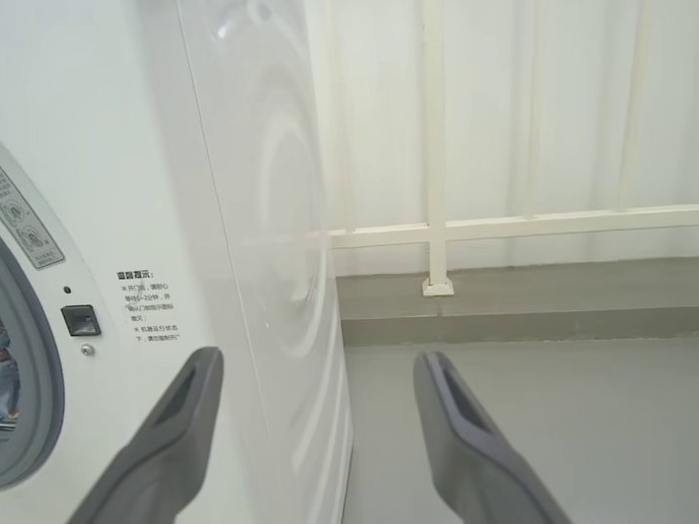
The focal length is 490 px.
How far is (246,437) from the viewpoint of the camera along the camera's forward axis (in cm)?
31.6

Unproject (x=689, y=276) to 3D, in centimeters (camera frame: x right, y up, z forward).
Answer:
(72.7, -3.2, 108.5)

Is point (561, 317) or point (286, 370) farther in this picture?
point (561, 317)

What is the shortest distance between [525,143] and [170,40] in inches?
36.14

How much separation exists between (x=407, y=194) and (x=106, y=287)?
85.8cm

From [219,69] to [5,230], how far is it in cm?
16.7

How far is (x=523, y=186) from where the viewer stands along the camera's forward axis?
1064 millimetres

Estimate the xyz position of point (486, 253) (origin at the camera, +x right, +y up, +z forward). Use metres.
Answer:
(0.320, 0.017, 1.175)

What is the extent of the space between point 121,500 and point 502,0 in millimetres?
1062

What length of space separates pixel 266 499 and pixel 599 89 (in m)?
0.98

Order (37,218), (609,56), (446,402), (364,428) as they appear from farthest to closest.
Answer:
1. (609,56)
2. (364,428)
3. (37,218)
4. (446,402)

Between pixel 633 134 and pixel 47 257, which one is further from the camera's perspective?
pixel 633 134

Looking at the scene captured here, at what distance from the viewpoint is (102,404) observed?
0.32 m

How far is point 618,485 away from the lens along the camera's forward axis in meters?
0.69

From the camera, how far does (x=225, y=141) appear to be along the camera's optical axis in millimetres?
302

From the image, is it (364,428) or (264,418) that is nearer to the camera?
(264,418)

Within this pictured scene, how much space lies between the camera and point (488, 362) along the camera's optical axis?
0.97 metres

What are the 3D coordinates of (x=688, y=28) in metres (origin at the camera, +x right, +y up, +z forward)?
(0.621, 0.430, 0.935)

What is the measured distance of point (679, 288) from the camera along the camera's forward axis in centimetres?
104.7

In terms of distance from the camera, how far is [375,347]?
1.05m

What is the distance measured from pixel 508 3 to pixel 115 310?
944 millimetres

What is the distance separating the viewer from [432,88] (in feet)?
3.10

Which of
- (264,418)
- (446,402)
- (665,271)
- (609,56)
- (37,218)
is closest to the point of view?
(446,402)
